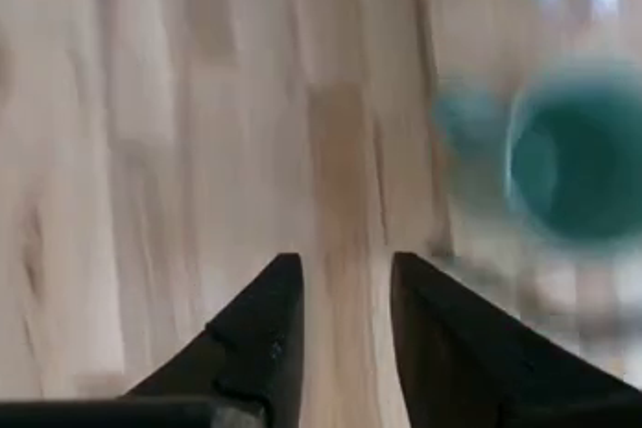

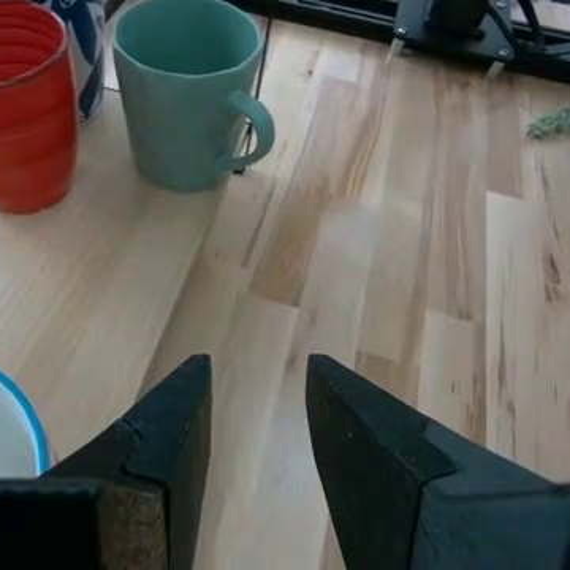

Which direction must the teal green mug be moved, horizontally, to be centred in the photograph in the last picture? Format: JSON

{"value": "right"}

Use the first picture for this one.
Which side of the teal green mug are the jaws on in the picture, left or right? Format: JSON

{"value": "left"}

